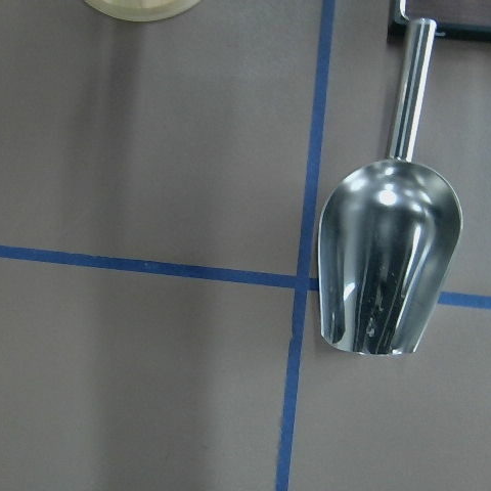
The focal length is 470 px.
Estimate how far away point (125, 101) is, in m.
0.390
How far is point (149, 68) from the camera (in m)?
0.389
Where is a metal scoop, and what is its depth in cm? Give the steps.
Position in the image: (389, 232)
Endpoints: (352, 173), (460, 211)
Size in the image = sqrt((460 - 352)^2 + (211 - 173)^2) = 114 px
Actual size ≈ 7.8 cm
Distance from the camera = focal length * actual size / size in the image = 470 * 7.8 / 114 = 32.2 cm
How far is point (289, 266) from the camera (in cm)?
37.6
